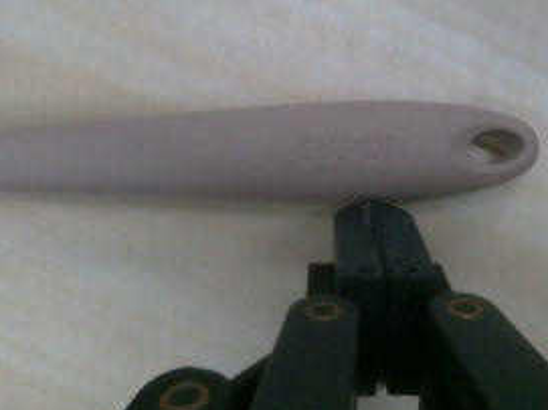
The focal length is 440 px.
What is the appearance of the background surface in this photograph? The background is a pale, cream-coloured surface with faint streaks.
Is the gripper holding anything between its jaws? No, its jaws are closed and empty.
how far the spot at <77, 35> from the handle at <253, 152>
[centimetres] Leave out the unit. 7.4
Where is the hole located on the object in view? The hole is in the rounded right end of the object, to the right of the embossed lettering.
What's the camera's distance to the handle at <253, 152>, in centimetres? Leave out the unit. 8.7
